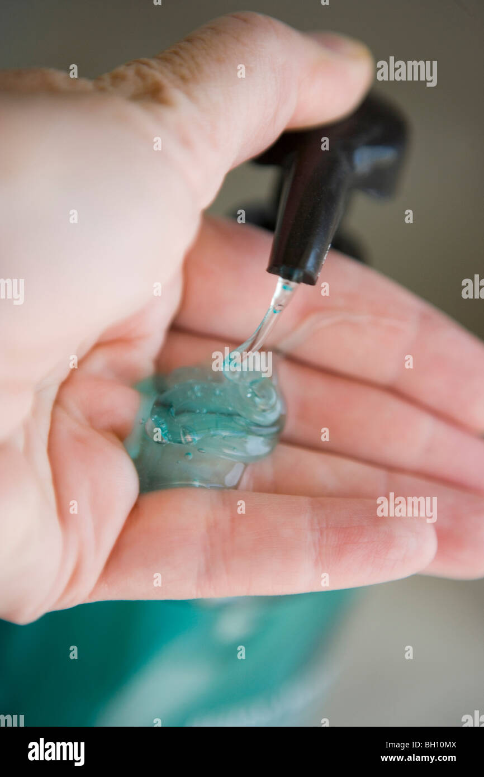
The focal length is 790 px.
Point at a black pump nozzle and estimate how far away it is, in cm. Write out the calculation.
Pixel: (330, 183)
Edges: (268, 271), (384, 102)
Span in the image = sqrt((384 - 268)^2 + (271 - 102)^2) = 205 px
Actual span ≈ 3.9 cm
Distance from the camera = focal length * actual span / span in the image = 790 * 3.9 / 205 = 15.0 cm
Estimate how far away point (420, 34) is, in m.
0.159
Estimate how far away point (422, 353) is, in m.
0.173
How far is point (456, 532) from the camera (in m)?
0.157
